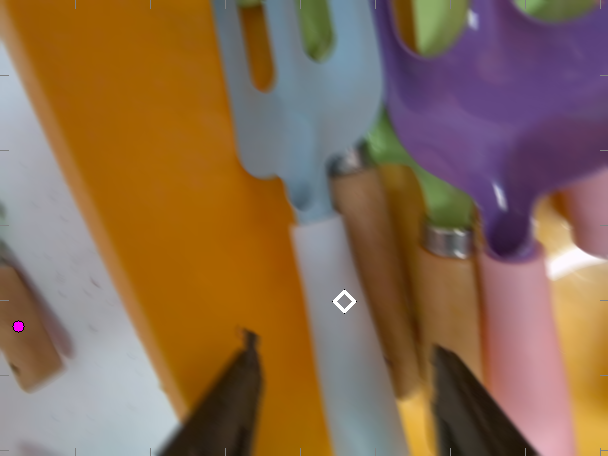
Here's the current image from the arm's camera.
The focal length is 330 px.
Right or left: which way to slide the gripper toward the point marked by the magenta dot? left
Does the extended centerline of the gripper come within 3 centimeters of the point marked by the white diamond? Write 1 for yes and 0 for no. 1
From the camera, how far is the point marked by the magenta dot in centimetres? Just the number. 21.6
